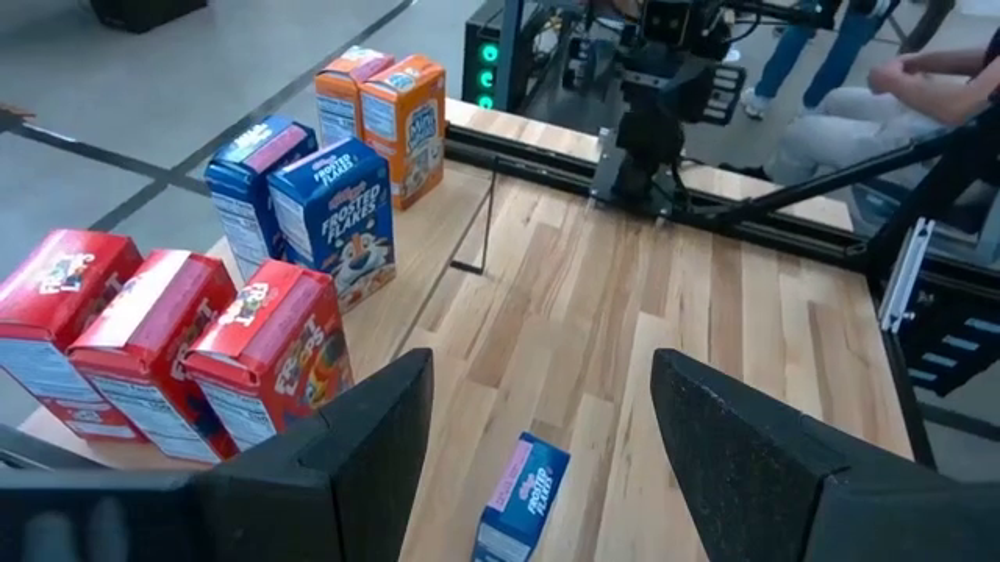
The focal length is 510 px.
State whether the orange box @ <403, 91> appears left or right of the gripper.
From the hand's current position, the orange box @ <403, 91> is to the left.

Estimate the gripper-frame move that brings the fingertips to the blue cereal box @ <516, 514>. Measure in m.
Measured from the fingertips in the end effector's frame, the blue cereal box @ <516, 514> lies 0.002 m left, 0.209 m down and 0.173 m forward.

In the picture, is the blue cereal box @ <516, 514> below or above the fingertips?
The blue cereal box @ <516, 514> appears below the fingertips in the picture.

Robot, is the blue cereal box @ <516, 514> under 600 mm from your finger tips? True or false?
True.

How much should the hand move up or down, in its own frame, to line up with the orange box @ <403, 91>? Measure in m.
In the end effector's frame, the vertical correction needed to align with the orange box @ <403, 91> is 0.064 m up.

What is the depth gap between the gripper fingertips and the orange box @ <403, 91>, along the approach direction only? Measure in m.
Moving straight along its axis, the tool tip reaches the level of the orange box @ <403, 91> after 0.359 m.

